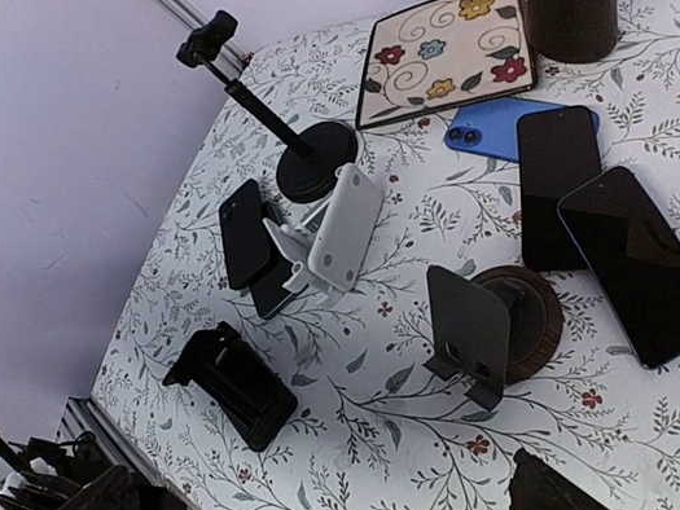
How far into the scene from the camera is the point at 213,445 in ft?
1.41

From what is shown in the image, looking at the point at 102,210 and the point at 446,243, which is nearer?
the point at 446,243

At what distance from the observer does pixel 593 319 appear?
0.926ft

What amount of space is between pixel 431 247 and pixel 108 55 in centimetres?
64.5

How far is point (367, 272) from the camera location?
419mm

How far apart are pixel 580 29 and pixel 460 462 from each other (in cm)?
38.4

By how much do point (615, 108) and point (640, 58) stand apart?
72mm

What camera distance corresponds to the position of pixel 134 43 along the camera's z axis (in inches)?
26.51

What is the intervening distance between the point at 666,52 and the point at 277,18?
0.60 meters

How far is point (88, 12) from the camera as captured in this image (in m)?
0.59

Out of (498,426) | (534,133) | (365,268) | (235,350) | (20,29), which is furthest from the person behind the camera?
(20,29)

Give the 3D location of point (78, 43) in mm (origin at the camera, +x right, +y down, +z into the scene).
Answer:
(-436, -363, 596)

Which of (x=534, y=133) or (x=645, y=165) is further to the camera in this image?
(x=534, y=133)

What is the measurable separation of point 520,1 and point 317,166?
0.31m

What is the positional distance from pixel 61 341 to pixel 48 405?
126 millimetres

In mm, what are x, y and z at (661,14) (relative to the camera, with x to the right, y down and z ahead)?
(341, -254, 334)

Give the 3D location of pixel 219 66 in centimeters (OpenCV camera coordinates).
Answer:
(-24.0, -38.3, 81.6)

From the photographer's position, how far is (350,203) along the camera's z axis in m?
0.40

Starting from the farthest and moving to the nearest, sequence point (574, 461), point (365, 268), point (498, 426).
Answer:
point (365, 268) → point (498, 426) → point (574, 461)

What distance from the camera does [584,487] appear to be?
0.773ft

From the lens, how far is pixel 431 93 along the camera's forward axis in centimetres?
45.7

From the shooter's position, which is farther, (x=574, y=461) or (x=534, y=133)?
(x=534, y=133)

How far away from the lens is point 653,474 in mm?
213
